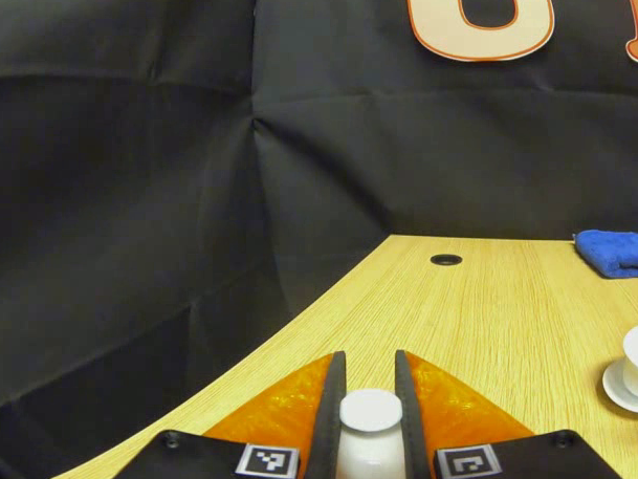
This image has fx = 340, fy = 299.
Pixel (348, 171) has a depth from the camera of 66.7 cm.
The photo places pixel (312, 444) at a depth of 8.0 cm.
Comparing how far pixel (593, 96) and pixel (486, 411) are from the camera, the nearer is pixel (486, 411).
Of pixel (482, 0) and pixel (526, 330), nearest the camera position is pixel (526, 330).
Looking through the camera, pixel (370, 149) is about 63.4 cm away.
